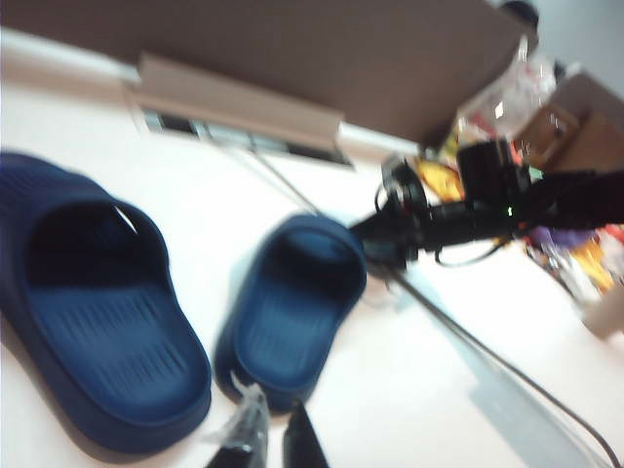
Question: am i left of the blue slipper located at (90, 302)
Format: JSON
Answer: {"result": false}

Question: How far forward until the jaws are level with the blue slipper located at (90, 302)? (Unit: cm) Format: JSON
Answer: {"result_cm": 18}

